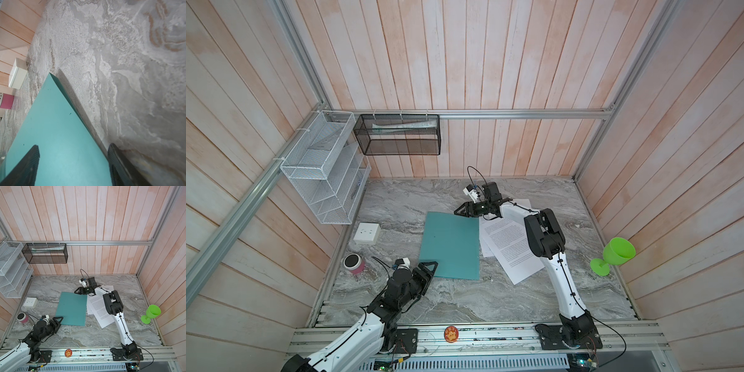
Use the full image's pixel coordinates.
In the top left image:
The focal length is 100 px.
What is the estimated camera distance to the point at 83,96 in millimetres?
141

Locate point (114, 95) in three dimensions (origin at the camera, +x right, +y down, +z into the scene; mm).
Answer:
(21, 2, 115)

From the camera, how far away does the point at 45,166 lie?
15.3 centimetres

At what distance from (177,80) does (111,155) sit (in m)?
0.073

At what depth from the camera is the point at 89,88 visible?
0.138 metres

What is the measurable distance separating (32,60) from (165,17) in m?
0.370

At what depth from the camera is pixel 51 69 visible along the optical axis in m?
0.222

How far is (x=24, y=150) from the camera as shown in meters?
0.206

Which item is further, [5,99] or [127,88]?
[5,99]

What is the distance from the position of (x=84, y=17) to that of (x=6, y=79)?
53.3 cm

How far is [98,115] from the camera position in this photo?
4.73 inches

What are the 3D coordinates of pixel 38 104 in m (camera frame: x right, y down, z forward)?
(-0.122, 0.024, 0.213)

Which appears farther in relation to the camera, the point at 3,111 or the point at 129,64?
the point at 3,111

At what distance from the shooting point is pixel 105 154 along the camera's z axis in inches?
4.16

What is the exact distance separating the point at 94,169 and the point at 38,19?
0.579 m

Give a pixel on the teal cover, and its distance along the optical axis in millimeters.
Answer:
[59, 122], 156 millimeters

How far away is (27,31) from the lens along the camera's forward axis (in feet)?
1.434

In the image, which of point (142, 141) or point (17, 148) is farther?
point (17, 148)
